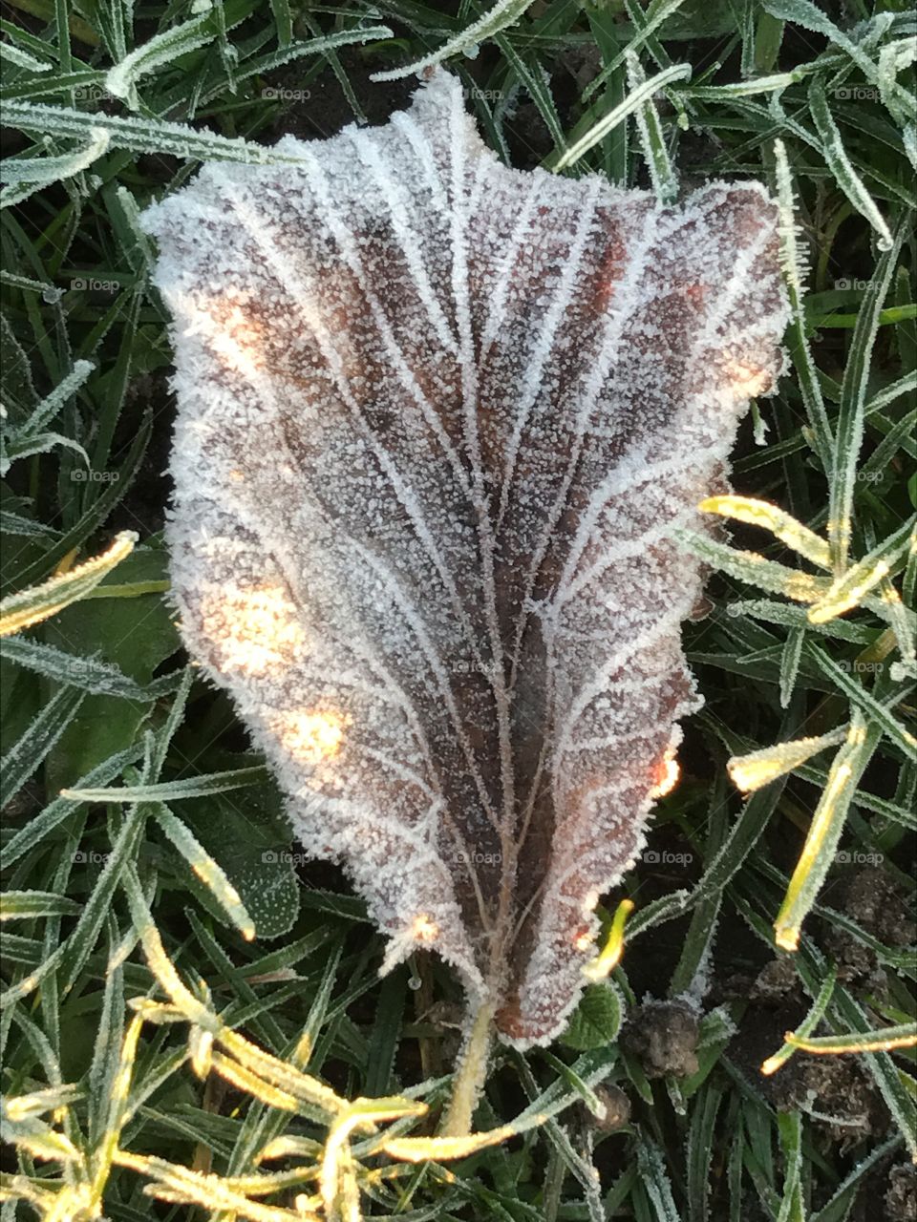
Operator: depth from camera for the leaf stem at x=470, y=1074
Reply in plain English.
Robot: Around 0.156 m.
Operator: Between the leaf stem at x=470, y=1074 and the point at x=532, y=842, what's the distance? Reply in plain English.
Robot: I'd say 0.021 m.
Operator: What's the camera depth reading for the point at x=898, y=9? Reply in plain English.
Robot: Close to 0.159 m.
Operator: What's the straight distance from the point at x=898, y=9 over to the point at x=407, y=317? Reply in plain English.
Robot: That's roughly 0.053 m.
Operator: Find the depth of the point at x=407, y=317. Reply in plain English.
Robot: Roughly 0.147 m.
Operator: The point at x=548, y=355 is how far from the camera? Reply in plain English.
Robot: About 0.148 m.
Operator: What's the depth to the point at x=532, y=842? Reply in plain English.
Robot: About 0.152 m.
